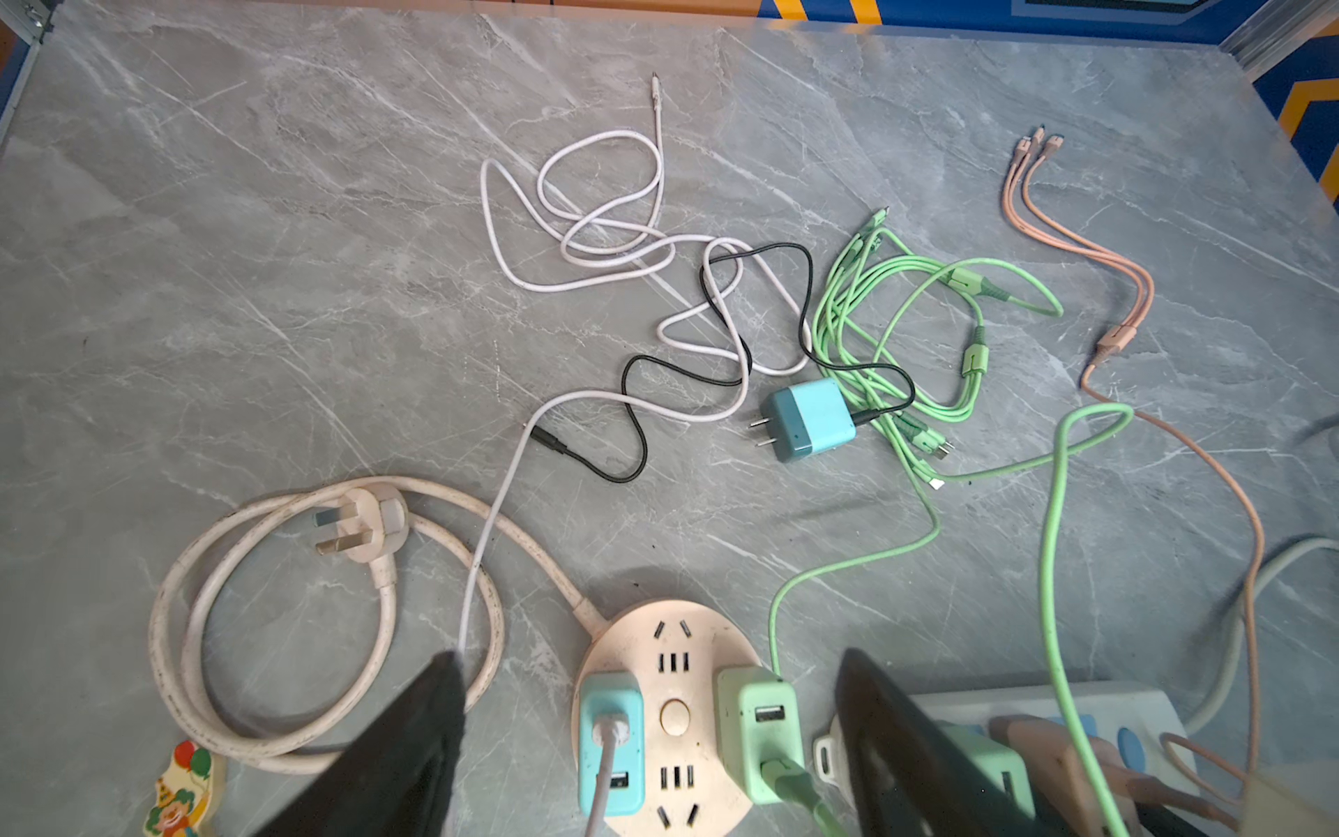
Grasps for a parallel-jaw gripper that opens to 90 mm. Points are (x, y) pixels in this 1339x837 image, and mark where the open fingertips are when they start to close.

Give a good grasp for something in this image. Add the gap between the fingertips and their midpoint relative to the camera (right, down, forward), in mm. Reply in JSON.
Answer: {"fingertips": [[807, 477], [808, 379]], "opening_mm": 64, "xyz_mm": [102, 11, 308]}

